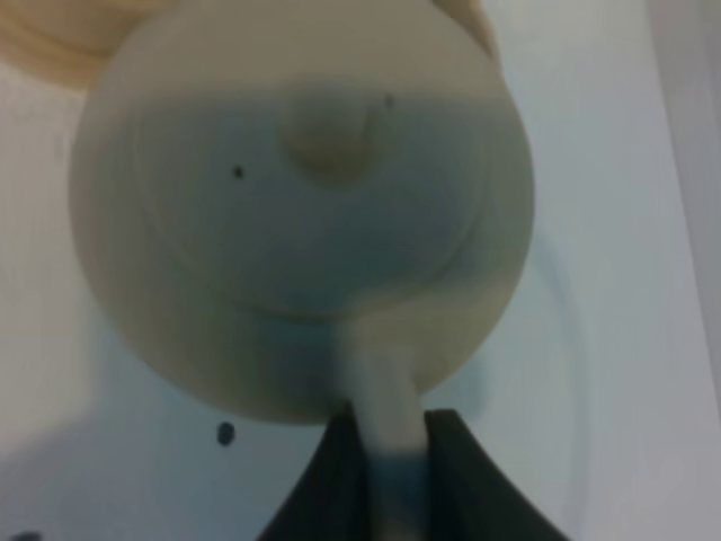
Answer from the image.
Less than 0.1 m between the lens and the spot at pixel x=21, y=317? Nope.
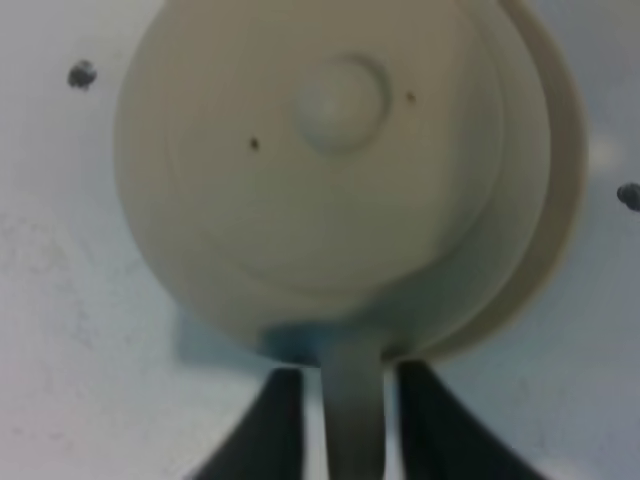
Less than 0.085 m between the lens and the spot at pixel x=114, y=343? Nope.
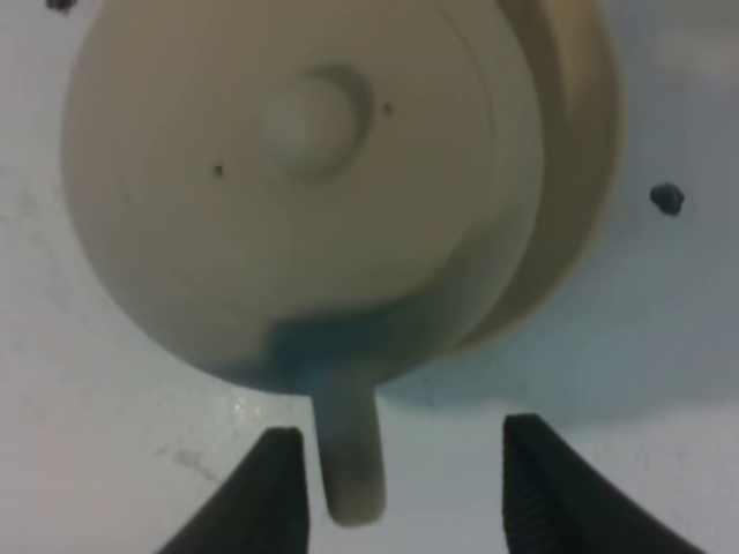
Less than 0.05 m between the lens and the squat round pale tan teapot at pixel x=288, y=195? Nope.
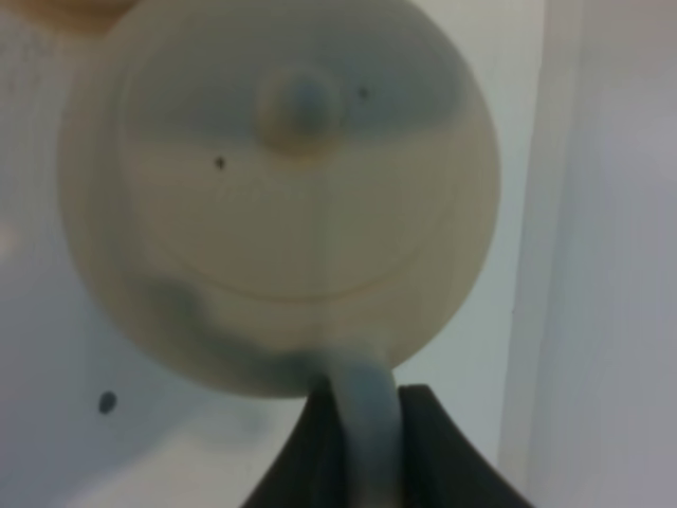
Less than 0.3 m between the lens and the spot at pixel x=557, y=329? Nope.
